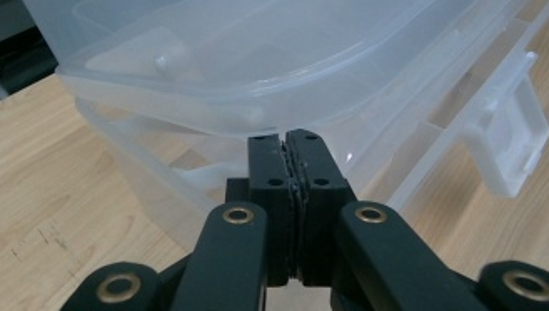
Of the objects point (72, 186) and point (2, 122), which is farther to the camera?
point (2, 122)

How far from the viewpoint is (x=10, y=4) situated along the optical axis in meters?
1.323

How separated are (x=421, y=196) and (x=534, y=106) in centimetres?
8.8

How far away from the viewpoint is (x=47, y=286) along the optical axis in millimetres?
225

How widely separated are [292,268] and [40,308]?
20.8cm

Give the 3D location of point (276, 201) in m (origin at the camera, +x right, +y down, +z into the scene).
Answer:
(0.000, 0.011, 0.085)

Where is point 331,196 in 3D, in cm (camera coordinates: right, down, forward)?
(1.3, 0.9, 8.4)

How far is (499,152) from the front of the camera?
202 millimetres

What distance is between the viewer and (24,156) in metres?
0.312

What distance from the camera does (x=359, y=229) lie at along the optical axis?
0.071 meters

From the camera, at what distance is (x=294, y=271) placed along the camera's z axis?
0.092 metres

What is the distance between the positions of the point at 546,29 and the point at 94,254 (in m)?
0.510

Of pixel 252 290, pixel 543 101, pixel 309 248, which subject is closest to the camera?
pixel 252 290

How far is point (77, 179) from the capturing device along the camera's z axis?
289 millimetres

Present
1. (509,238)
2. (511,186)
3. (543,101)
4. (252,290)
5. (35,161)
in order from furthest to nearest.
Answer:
(543,101) → (35,161) → (509,238) → (511,186) → (252,290)

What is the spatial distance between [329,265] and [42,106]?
383 millimetres

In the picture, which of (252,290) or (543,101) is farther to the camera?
(543,101)

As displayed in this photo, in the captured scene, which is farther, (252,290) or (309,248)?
(309,248)

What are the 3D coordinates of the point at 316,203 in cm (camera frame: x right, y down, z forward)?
(1.0, 1.1, 8.4)

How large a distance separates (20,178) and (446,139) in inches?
12.64

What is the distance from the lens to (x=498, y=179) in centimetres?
20.0

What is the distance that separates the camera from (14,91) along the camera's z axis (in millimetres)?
1528

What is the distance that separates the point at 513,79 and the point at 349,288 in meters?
0.179
